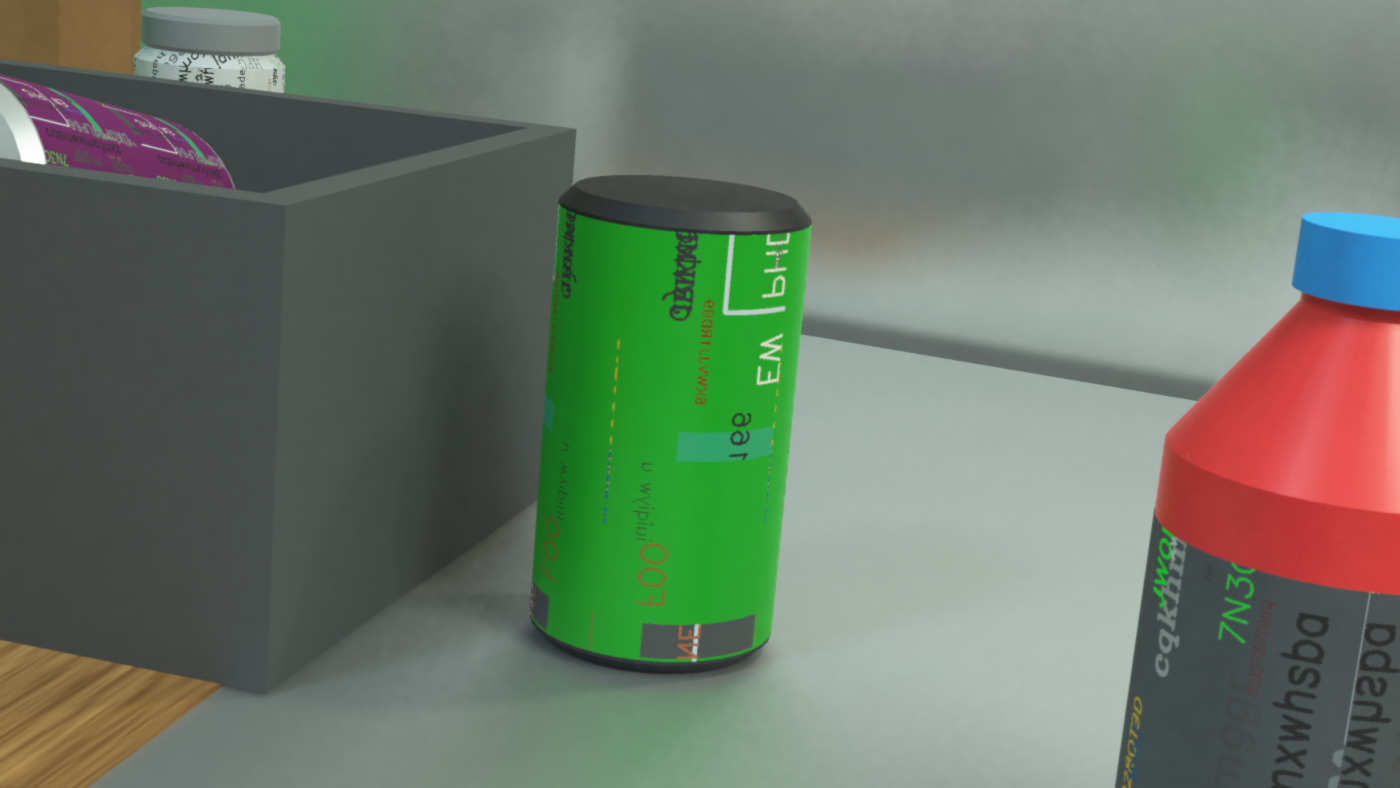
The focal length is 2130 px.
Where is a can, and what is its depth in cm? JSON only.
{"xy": [667, 420], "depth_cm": 53.5}
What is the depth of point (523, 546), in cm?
64.8
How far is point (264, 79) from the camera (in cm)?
90.5
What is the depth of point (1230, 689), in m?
0.392
